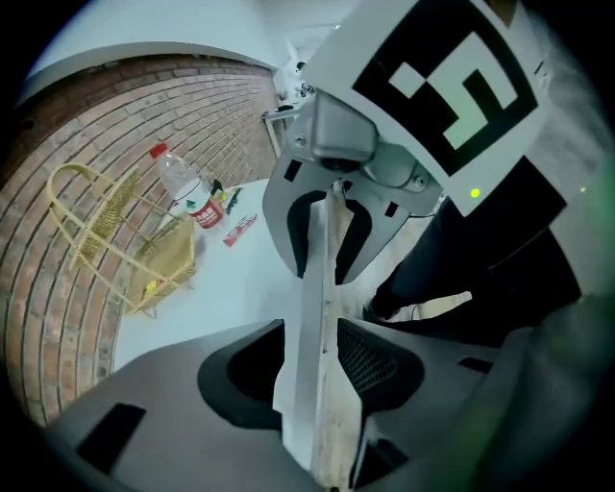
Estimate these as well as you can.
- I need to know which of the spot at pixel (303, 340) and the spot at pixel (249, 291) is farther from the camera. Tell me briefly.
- Farther: the spot at pixel (249, 291)
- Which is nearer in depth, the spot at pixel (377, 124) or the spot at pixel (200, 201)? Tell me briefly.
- the spot at pixel (377, 124)
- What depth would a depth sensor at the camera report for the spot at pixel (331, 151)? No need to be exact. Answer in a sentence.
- I'd say 8 cm.
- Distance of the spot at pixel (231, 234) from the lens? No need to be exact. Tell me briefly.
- About 29 cm.
